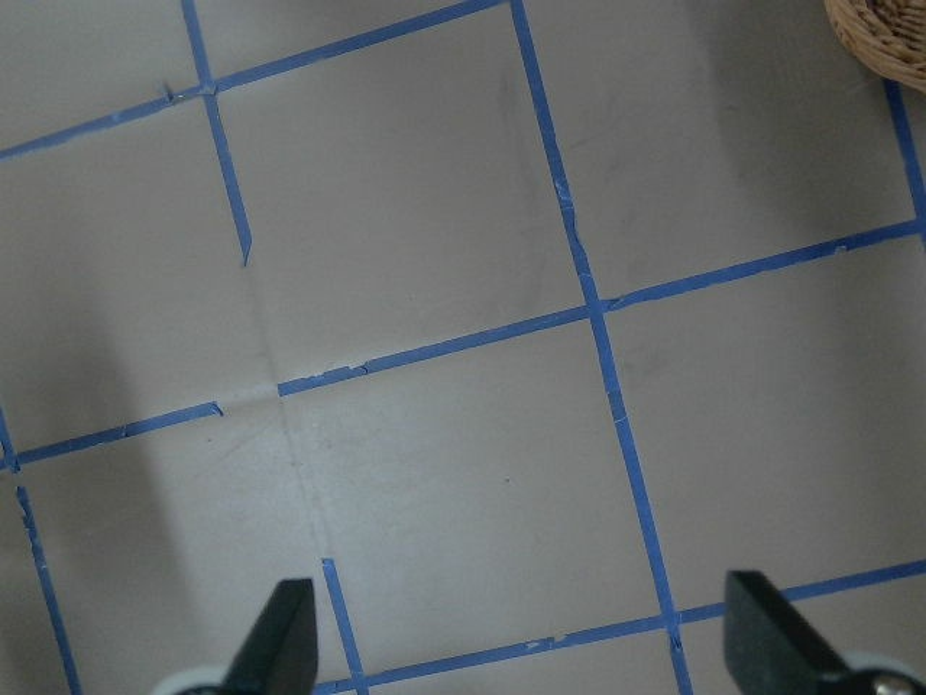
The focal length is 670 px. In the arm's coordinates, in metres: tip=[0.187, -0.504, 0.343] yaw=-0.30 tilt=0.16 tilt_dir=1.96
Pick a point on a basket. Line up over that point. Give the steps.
Basket: pixel (883, 32)
Going straight down, the gripper lands at: (532, 430)
Error right in the picture ≈ 0.215 m
Error up in the picture ≈ 0.245 m
Picture right, in the arm's axes = (cos(yaw), sin(yaw)) = (cos(-0.30), sin(-0.30)) = (0.955, -0.296)
Picture up, in the arm's axes = (-sin(yaw), cos(yaw)) = (0.296, 0.955)
Move = error right × picture right + error up × picture up = 0.215 × (0.955, -0.296) + 0.245 × (0.296, 0.955) = (0.278, 0.170) m
Goal = tip + move = (0.187, -0.504) + (0.278, 0.170) = (0.465, -0.334) m
Length of the move = √(0.278² + 0.170²) = 0.326 m
Lined up before moving (within 0.02 m)? 0.326 ≥ 0.02, so no
